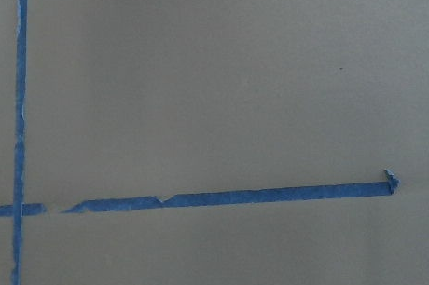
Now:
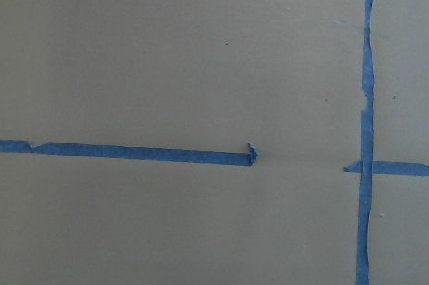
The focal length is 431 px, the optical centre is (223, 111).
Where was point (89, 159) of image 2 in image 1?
[218, 208]
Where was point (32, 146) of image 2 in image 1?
[161, 201]
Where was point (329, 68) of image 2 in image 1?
out of view
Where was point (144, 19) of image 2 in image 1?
[251, 57]
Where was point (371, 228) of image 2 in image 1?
out of view
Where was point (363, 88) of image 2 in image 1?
out of view
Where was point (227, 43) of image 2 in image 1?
[341, 67]
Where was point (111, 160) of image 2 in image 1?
[241, 206]
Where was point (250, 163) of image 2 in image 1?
[390, 192]
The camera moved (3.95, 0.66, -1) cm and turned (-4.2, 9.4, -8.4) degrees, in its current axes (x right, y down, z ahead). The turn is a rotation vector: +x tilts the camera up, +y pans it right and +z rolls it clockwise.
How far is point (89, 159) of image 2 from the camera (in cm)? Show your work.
Same point in image 1: (218, 208)
Lens distortion: small
With the camera's turn undone = (218, 208) rotated by (4.2, -9.4, 8.4) degrees = (135, 170)
Disparity in x = 135 − 89 = 46 px
Pixels from centre = 135 − 223 = -88 px
Depth = (focal length × move right − pixels from centre × move ahead) / disparity = (431 × 3.95 − (-88) × (-1)) / 46 = (1702.45 − 88) / 46 = 1614.45 / 46 = 35.1 cm
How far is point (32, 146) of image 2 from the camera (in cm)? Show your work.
Same point in image 1: (161, 201)
Lens distortion: small
With the camera's turn undone = (161, 201) rotated by (4.2, -9.4, 8.4) degrees = (77, 156)
Disparity in x = 77 − 32 = 45 px
Pixels from centre = 77 − 223 = -146 px
Depth = (focal length × move right − pixels from centre × move ahead) / disparity = (431 × 3.95 − (-146) × (-1)) / 45 = (1702.45 − 146) / 45 = 1556.45 / 45 = 34.6 cm
